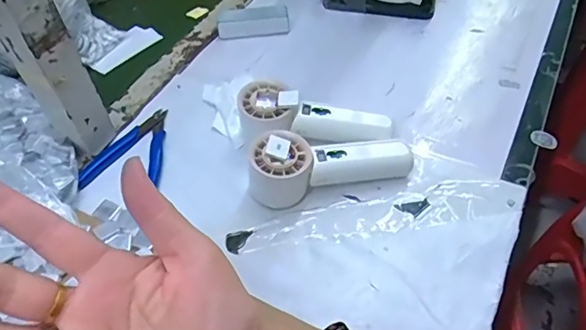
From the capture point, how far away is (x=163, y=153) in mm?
519

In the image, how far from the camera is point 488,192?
1.578 ft

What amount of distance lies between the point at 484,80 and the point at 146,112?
39.9 cm

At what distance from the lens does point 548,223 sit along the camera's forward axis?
1330 millimetres

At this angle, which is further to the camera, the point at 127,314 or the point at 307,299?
the point at 307,299

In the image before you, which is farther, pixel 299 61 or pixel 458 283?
pixel 299 61

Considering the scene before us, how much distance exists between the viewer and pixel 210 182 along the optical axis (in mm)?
494

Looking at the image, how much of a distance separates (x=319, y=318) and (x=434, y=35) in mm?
422

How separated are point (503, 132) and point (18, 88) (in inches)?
19.88

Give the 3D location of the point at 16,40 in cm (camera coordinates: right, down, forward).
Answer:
(-23.1, -10.4, 41.2)

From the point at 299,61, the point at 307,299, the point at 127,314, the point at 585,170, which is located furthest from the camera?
the point at 585,170

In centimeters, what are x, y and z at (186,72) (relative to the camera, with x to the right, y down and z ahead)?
(-13.1, -11.4, 60.7)

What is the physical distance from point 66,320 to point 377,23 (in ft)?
1.780

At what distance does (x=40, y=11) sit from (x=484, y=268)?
43.2 centimetres

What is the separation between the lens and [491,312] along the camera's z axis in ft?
1.315

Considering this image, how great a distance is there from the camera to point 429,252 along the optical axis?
0.438m

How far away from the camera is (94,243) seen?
255mm

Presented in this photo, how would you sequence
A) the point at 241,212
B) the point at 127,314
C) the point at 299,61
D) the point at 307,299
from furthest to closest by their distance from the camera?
1. the point at 299,61
2. the point at 241,212
3. the point at 307,299
4. the point at 127,314

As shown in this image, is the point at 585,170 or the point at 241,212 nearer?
the point at 241,212

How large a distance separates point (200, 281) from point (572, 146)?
4.376ft

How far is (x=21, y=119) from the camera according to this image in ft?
1.679

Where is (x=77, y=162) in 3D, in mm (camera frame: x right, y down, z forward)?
(-223, -2, 511)

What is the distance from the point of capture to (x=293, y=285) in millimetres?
421
